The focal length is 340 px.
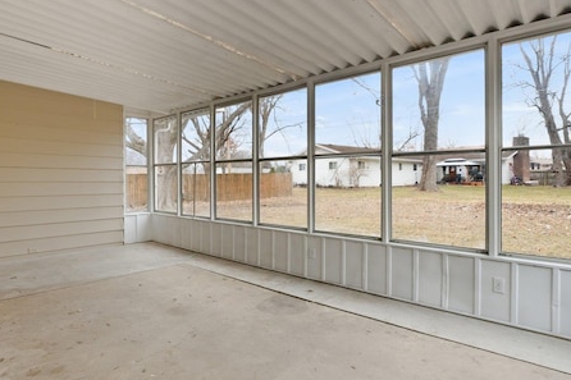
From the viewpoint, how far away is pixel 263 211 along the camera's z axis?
228 inches

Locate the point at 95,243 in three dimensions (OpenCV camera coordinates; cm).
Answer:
(-402, 112, 679)

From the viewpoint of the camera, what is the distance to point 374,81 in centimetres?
461

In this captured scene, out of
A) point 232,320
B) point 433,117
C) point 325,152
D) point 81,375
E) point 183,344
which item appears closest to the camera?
point 81,375

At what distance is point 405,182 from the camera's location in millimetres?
4384

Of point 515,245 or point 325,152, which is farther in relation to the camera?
point 325,152

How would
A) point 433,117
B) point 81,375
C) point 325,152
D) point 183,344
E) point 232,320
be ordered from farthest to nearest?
point 325,152, point 433,117, point 232,320, point 183,344, point 81,375

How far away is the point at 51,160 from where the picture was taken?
6.02 m

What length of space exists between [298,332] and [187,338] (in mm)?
1064

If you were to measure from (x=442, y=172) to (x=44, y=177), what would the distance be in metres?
6.58

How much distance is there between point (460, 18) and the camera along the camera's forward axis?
3.50m

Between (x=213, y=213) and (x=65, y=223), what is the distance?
2908mm

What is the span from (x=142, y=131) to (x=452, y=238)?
6.64 m

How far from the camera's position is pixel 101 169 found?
6792 millimetres

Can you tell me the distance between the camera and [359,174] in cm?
478

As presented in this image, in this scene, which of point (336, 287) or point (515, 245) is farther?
point (336, 287)

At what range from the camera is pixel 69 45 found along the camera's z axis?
12.5 ft

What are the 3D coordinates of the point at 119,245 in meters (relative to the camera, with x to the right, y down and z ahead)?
(-3.67, 1.20, 7.16)

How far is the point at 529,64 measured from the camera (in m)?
3.64

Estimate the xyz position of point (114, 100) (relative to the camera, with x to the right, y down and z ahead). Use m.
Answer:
(-3.53, -1.85, 6.61)

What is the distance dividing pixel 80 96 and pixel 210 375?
20.1 ft

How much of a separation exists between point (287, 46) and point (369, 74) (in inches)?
50.5

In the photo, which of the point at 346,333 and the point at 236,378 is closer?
the point at 236,378
